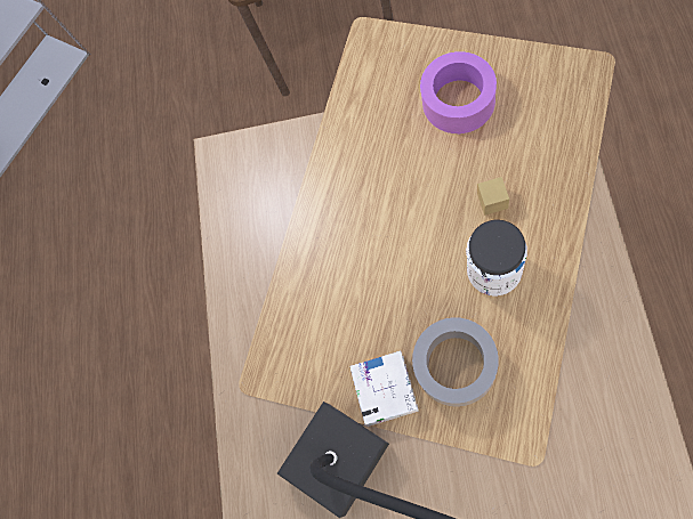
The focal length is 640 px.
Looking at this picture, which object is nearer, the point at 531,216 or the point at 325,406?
the point at 325,406

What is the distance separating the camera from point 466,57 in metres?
0.96

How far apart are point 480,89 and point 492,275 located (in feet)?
1.13

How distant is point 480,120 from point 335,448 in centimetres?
52.0

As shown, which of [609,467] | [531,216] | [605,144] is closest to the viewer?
[609,467]

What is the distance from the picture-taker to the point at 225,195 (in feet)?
3.36

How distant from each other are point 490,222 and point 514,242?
0.132ft

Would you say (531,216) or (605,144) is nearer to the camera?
(531,216)

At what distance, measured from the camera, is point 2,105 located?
2.31 meters

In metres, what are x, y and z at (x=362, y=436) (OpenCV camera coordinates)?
(0.021, 0.228, 0.826)

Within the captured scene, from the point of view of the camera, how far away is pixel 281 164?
102.4cm

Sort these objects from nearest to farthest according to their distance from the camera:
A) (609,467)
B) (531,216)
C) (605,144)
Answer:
1. (609,467)
2. (531,216)
3. (605,144)

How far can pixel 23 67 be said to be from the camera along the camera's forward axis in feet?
7.69

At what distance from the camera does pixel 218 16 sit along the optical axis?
2280 mm

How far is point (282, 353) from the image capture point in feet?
3.04

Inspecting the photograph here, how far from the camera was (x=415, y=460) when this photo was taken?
849mm

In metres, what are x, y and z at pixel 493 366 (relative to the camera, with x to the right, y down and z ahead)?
(0.191, 0.139, 0.817)

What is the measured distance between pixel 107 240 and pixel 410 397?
1508mm

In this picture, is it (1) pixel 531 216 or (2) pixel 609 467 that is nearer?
(2) pixel 609 467

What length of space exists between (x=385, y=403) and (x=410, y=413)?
4.2cm

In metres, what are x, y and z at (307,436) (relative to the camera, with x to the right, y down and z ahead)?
(-0.050, 0.230, 0.839)

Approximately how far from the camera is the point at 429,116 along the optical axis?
0.98m

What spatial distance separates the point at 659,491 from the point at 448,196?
491 millimetres
